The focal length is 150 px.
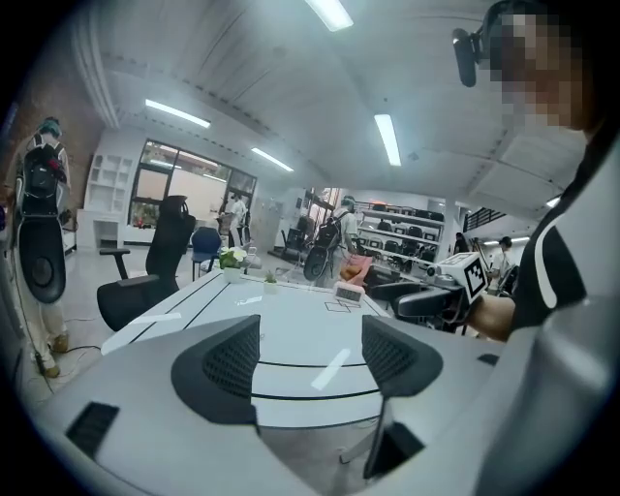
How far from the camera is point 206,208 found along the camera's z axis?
358.2 cm

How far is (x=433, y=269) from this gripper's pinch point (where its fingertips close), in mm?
254

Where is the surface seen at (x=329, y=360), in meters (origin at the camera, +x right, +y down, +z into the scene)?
(0.039, 0.265, 0.289)

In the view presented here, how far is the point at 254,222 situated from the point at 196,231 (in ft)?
8.907

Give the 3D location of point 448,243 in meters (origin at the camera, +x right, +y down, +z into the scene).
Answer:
(2.861, -0.075, 2.458)

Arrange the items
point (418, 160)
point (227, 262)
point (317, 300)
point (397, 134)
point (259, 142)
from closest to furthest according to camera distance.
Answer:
point (227, 262) < point (317, 300) < point (397, 134) < point (418, 160) < point (259, 142)

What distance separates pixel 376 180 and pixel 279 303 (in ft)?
13.842

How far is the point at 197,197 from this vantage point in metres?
3.300

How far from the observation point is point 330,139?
2438mm

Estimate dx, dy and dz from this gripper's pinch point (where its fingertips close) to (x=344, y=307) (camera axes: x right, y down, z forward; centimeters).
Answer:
(12.4, 20.1, 47.2)

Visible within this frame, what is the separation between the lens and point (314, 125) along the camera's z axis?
2131 mm

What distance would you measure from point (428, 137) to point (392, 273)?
2.495m

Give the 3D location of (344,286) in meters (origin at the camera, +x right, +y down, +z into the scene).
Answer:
(0.140, 0.175, 0.634)

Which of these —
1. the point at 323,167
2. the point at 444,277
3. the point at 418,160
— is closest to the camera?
the point at 444,277

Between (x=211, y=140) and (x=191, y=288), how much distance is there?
4400 millimetres

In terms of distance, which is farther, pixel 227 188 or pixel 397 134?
pixel 227 188

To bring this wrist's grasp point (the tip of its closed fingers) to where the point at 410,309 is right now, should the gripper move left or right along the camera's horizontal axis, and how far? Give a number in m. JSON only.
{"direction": "right", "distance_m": 0.127}

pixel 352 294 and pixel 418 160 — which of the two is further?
pixel 418 160

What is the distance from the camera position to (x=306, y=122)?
2.085 meters

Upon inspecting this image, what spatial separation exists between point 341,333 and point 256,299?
314mm

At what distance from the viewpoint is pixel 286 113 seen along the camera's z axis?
1912 millimetres

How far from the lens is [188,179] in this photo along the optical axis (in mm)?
2980

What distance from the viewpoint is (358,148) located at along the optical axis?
254.0cm

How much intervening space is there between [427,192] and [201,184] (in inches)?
240.38

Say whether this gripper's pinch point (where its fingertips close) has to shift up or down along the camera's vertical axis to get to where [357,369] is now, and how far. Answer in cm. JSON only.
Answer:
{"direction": "down", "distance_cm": 22.6}

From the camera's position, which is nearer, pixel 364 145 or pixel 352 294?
pixel 352 294

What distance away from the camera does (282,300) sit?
533mm
